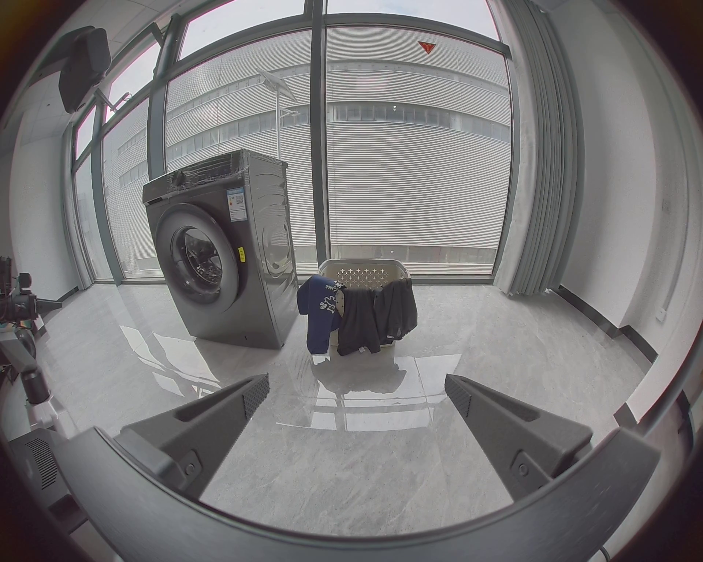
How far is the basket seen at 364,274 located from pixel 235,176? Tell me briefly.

Straight line: 69.8 centimetres.

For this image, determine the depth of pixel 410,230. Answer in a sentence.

It's 137.7 centimetres away.

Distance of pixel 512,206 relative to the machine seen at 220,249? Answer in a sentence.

It's about 190.3 centimetres.

